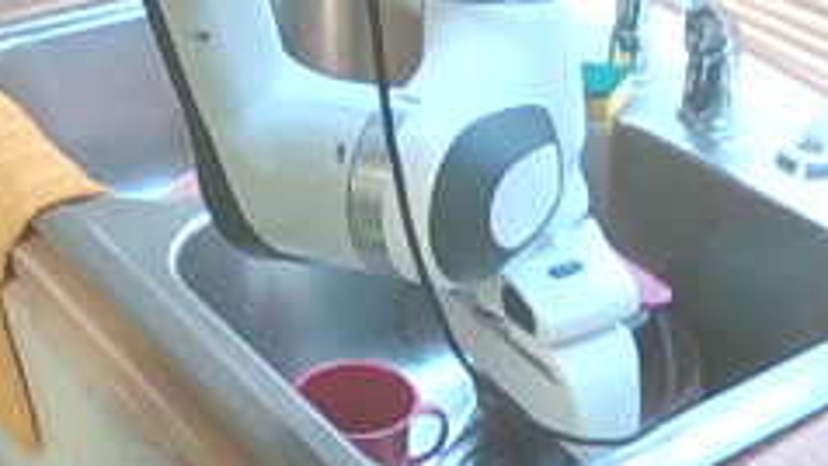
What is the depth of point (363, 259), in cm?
68.6
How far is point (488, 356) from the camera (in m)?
0.86
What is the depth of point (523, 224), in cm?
68.4
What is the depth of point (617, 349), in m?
0.76
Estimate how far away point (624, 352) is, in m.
0.76
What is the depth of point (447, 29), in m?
0.69
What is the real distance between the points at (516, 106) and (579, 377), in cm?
15.4
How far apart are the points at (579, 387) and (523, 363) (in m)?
0.07
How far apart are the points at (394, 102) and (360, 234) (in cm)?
6.6
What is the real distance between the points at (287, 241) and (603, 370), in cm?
18.5
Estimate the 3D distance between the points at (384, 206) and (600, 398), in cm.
17.6
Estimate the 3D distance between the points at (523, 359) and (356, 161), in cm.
19.2
